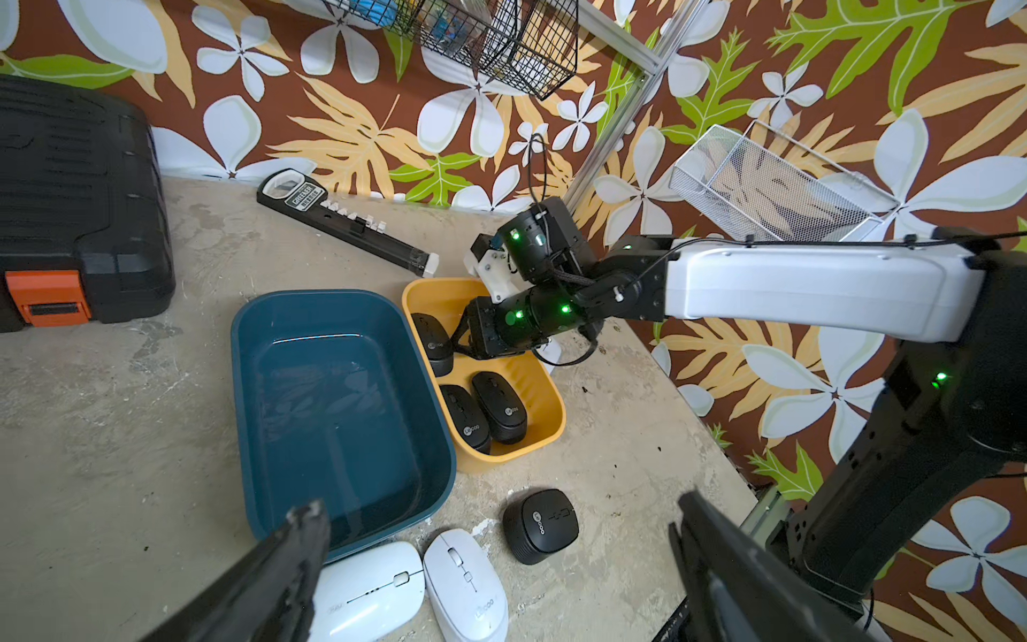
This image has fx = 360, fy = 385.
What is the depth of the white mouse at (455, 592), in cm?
30.5
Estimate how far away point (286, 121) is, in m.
0.531
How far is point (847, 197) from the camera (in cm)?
56.5
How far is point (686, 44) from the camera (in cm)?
73.8
